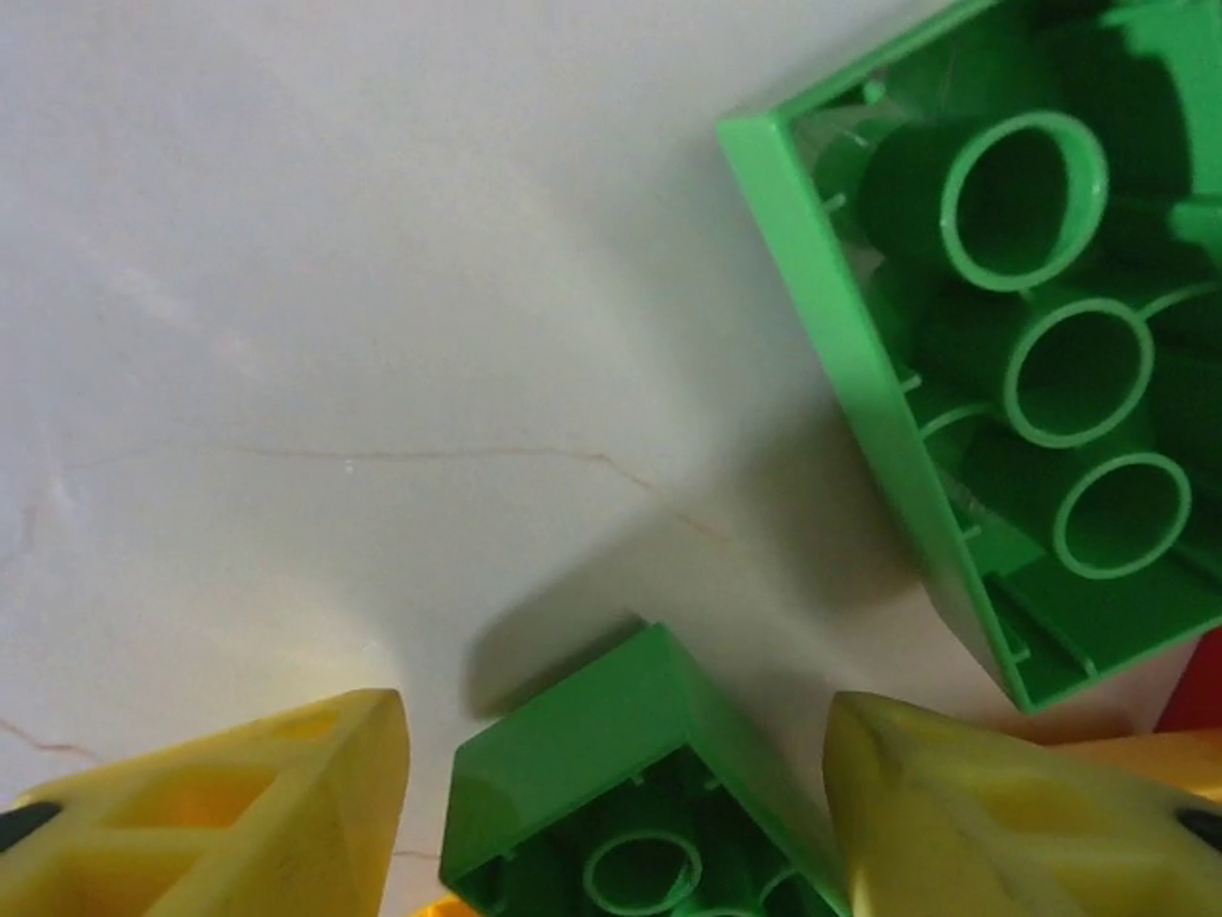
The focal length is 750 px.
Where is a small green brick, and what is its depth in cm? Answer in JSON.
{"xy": [631, 812], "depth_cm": 7.7}
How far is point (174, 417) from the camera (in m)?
0.08
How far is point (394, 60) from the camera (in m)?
0.07
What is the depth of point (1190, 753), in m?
0.09
